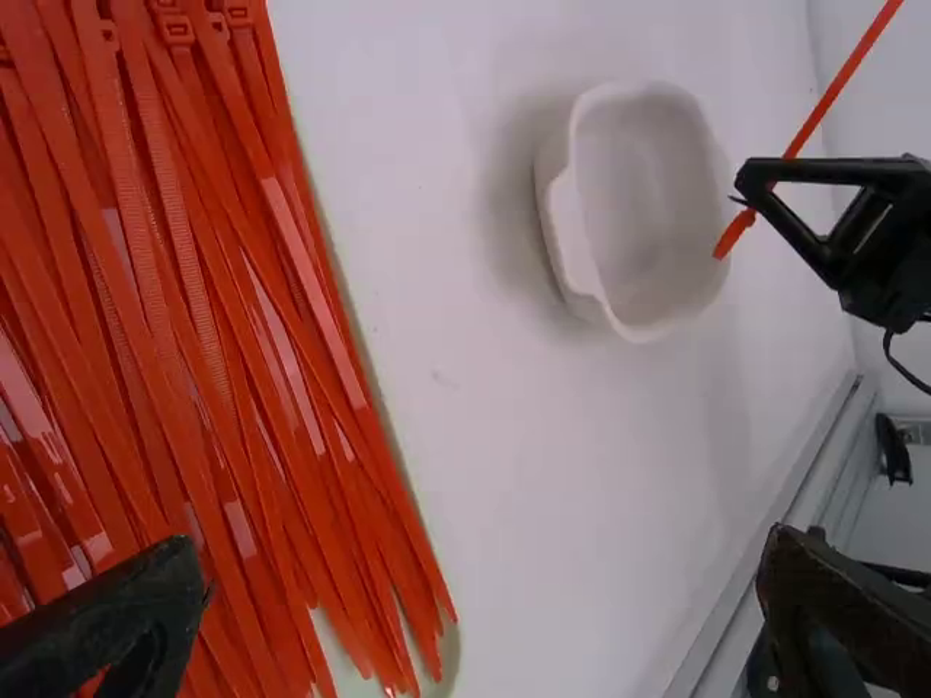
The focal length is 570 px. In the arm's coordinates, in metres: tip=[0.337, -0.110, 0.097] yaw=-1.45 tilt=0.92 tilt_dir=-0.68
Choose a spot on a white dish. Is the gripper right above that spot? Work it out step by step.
White dish: pixel (632, 175)
Spot straight below the gripper: (220, 498)
Gap right in the image ≈ 0.270 m
Gap up in the image ≈ 0.198 m
Image right, in the arm's axes = (cos(yaw), sin(yaw)) = (cos(-1.45), sin(-1.45)) = (0.121, -0.993)
Image up, in the arm's axes = (-sin(yaw), cos(yaw)) = (0.993, 0.121)
Move = gap right * image right + gap up * image up = 0.270 * (0.121, -0.993) + 0.198 * (0.993, 0.121) = (0.229, -0.244) m
Target = tip + move = (0.337, -0.110) + (0.229, -0.244) = (0.566, -0.354) m
Distance to move = sqrt(0.229^2 + (-0.244)^2) = 0.335 m
Lined up (within 0.02 m)? 0.335 >= 0.02, so no
